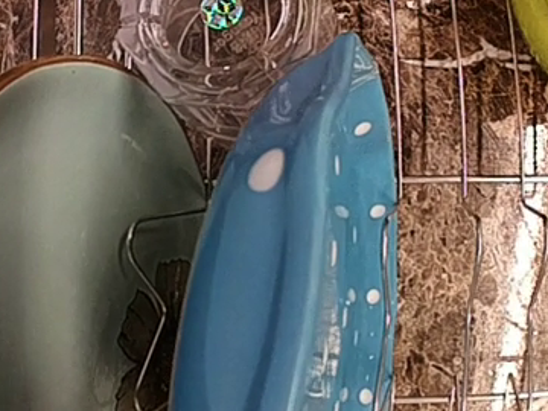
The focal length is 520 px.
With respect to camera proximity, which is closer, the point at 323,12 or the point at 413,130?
the point at 323,12

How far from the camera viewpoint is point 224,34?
0.503 ft

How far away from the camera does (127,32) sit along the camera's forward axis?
15.7cm

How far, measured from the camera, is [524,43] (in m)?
0.248

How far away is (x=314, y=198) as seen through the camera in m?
0.085

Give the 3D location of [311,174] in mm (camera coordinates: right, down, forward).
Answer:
(6, -5, 87)

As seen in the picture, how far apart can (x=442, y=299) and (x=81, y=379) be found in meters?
0.187

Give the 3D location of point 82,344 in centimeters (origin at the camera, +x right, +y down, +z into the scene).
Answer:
(-5.9, 4.4, 15.2)

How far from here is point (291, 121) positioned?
97 millimetres

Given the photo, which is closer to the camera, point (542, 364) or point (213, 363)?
point (213, 363)

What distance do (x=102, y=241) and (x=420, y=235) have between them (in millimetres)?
164

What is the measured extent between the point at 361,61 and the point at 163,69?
6.5cm

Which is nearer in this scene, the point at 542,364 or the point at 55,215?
the point at 55,215

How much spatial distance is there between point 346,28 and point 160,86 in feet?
0.438

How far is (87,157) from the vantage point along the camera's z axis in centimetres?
15.3

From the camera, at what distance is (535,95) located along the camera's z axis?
0.250 meters

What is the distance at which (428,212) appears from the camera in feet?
0.857
